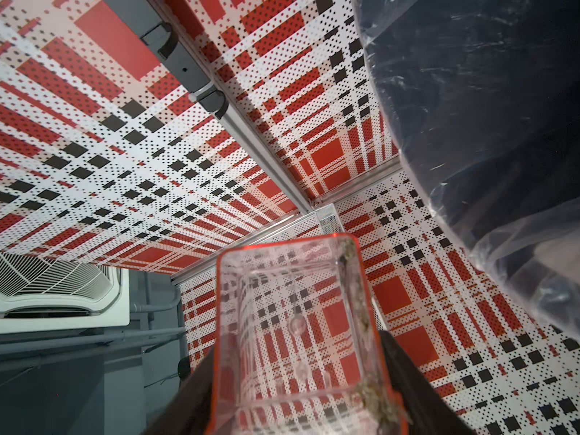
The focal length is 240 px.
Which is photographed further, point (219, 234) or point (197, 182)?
point (219, 234)

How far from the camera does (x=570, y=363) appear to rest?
0.450 meters

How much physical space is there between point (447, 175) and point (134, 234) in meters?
0.596

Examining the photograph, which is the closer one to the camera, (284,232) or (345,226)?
(345,226)

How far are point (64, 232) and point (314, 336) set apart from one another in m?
0.571

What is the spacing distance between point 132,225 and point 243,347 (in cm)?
54.0

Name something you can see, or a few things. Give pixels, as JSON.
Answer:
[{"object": "clear tray", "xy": [290, 331]}]

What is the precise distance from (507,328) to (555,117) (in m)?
0.527

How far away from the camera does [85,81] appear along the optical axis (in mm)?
289

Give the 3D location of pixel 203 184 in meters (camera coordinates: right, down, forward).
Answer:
(-0.170, -0.061, 0.492)

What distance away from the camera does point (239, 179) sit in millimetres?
523

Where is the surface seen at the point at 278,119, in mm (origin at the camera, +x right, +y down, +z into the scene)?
(-18, -162, 432)

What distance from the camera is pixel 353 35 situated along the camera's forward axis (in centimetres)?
36.2

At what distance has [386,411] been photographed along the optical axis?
66 mm

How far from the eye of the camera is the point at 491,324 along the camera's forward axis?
0.509m

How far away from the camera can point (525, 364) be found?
47.2 cm

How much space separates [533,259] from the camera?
117 millimetres

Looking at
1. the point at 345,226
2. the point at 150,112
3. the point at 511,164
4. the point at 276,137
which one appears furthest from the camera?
the point at 345,226
